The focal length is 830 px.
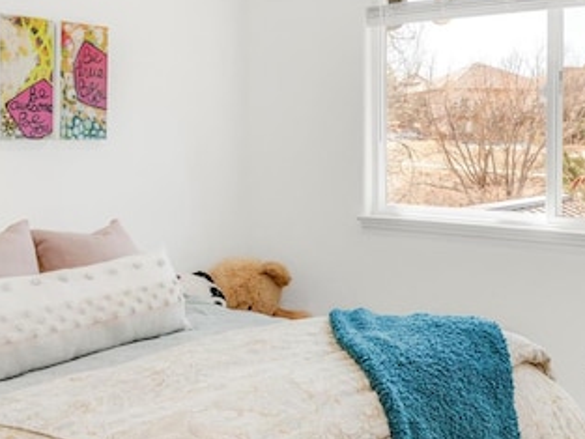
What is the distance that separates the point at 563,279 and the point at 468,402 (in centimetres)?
165

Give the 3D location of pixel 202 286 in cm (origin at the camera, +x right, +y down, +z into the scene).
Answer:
(-42, 31, 390)

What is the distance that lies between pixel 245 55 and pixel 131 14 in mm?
808

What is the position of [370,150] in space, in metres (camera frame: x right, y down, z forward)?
(0.40, -0.35, 4.17)

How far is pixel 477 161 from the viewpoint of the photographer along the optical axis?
154 inches

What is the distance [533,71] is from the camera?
3.68 meters

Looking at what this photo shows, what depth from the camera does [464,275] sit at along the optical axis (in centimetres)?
384

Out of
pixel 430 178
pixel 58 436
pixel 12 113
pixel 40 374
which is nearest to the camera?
pixel 58 436

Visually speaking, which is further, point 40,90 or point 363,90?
point 363,90

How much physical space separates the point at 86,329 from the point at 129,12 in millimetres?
1891

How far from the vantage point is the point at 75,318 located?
8.21 feet

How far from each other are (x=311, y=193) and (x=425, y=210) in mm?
610

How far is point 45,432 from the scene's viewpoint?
5.69 ft

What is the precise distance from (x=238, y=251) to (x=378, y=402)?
2658 mm

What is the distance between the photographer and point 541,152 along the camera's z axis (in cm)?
371

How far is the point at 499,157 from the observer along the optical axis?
12.6 ft

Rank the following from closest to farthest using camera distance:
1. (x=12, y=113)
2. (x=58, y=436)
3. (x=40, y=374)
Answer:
(x=58, y=436) → (x=40, y=374) → (x=12, y=113)

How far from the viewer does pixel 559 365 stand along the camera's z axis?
11.8 feet

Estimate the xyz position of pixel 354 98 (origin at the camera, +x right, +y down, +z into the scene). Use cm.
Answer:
(31, -61, 413)

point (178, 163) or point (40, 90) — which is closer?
point (40, 90)

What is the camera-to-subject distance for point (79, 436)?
170cm

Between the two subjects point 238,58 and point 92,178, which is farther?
point 238,58

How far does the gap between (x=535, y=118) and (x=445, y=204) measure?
2.00 ft
